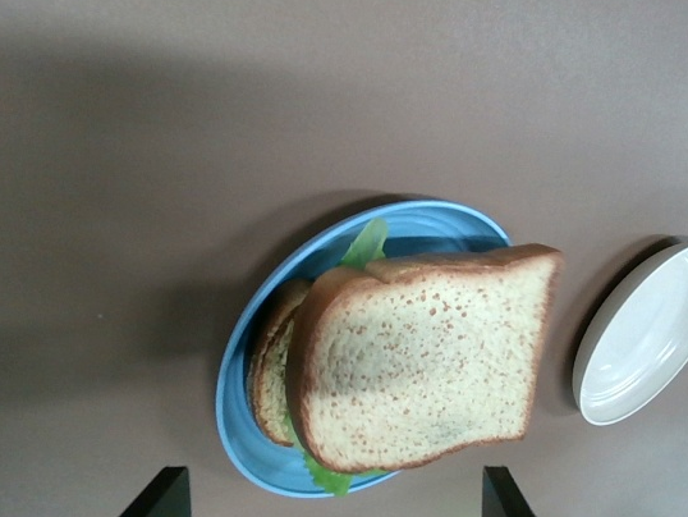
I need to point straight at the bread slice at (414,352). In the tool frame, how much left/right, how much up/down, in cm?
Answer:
right: 3.1 and up: 2.8
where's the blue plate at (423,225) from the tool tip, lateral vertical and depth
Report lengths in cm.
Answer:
right: 4.0, up: 8.7 and forward: 11.6
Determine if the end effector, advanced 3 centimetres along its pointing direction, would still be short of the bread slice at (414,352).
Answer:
Yes
